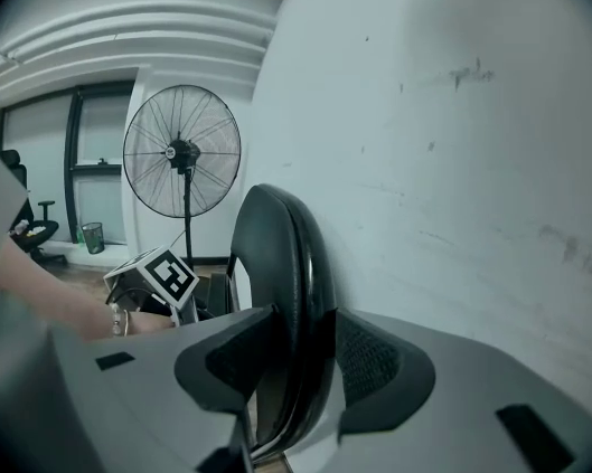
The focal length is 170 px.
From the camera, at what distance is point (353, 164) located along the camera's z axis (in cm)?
14.3

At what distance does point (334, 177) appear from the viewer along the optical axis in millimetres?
170

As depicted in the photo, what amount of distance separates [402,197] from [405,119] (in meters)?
0.06

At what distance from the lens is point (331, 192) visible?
6.83 inches

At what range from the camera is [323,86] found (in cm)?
18.3

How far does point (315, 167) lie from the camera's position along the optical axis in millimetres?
207

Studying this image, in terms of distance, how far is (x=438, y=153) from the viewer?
74 millimetres

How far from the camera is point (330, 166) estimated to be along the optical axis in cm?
17.5

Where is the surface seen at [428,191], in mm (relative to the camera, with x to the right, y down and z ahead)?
(79, -26, 83)

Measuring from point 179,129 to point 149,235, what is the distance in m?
1.04

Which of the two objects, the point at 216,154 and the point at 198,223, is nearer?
the point at 216,154

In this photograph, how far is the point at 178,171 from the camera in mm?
873

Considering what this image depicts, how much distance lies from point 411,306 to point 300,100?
0.34 m

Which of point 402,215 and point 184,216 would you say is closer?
point 402,215

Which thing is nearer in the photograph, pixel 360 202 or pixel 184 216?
pixel 360 202

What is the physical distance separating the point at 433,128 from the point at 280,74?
56.3cm

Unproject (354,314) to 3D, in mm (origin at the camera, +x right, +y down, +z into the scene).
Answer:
(32, 44, 87)
